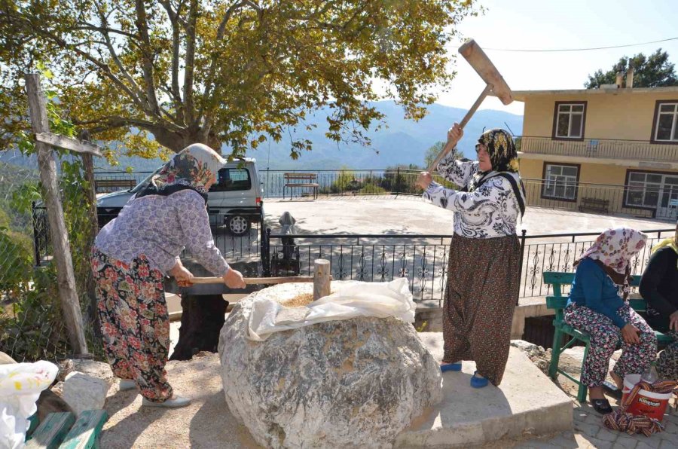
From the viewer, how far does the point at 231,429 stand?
10.3ft

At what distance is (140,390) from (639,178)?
72.6 ft

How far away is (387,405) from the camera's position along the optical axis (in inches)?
108

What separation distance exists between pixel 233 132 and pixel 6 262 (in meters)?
5.82

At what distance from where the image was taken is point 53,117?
3.87m

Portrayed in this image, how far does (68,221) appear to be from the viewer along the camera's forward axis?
4.07 meters

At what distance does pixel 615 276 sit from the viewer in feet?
12.1

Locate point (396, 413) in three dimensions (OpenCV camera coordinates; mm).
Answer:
(333, 1090, 2785)

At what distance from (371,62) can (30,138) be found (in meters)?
7.75

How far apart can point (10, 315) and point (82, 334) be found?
966mm

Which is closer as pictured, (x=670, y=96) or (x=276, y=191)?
(x=670, y=96)

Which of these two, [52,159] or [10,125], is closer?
[52,159]

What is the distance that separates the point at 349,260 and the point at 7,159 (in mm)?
6771

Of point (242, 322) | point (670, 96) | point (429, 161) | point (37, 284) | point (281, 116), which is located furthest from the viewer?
point (429, 161)

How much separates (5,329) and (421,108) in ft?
32.2

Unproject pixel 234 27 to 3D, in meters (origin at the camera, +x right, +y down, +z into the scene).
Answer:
(-2.47, -4.66, 11.40)

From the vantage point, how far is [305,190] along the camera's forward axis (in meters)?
27.3

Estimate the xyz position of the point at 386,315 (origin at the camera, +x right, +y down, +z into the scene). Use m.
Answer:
(0.29, 0.55, 2.93)

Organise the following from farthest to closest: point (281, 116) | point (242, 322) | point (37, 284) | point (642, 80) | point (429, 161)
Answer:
point (642, 80), point (429, 161), point (281, 116), point (37, 284), point (242, 322)

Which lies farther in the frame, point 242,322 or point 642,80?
point 642,80

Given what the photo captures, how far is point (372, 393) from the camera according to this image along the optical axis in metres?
2.72

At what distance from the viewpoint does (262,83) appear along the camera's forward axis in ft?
33.5

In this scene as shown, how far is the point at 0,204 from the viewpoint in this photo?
3744 millimetres
